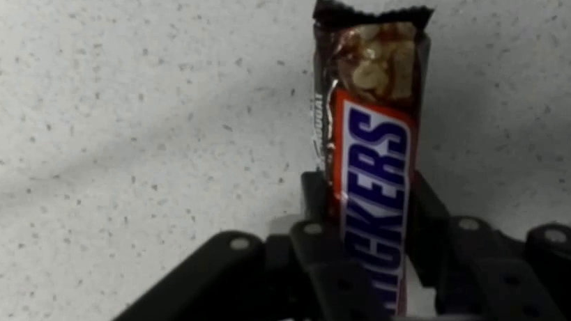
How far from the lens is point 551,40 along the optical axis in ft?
0.63

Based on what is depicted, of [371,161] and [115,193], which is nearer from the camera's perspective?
[371,161]

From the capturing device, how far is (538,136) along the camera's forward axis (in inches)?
8.04

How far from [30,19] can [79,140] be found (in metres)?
0.05

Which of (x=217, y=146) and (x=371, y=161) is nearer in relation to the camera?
(x=371, y=161)

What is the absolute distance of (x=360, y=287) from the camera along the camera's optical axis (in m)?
0.10

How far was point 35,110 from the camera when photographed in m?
0.19

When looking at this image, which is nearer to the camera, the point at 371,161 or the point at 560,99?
the point at 371,161

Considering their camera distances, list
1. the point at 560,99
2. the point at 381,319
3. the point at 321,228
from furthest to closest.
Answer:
1. the point at 560,99
2. the point at 321,228
3. the point at 381,319

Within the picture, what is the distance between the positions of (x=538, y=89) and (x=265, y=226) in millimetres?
120

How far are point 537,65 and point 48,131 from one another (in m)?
0.19

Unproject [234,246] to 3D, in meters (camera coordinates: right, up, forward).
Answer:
(-0.012, -0.020, 0.120)

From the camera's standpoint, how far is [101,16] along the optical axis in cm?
18.4

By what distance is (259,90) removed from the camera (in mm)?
195

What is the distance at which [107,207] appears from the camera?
0.685 ft

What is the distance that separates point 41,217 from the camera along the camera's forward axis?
209 millimetres

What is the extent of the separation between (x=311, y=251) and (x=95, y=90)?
120 mm

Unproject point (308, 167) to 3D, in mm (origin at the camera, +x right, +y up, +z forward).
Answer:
(9, -3, 205)

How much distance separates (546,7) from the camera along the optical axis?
0.19 m

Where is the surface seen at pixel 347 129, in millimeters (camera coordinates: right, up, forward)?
(17, 9, 139)

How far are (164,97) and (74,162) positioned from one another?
0.05 metres

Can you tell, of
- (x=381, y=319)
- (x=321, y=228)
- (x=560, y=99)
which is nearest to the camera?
(x=381, y=319)

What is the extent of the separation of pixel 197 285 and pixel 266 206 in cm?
10.7
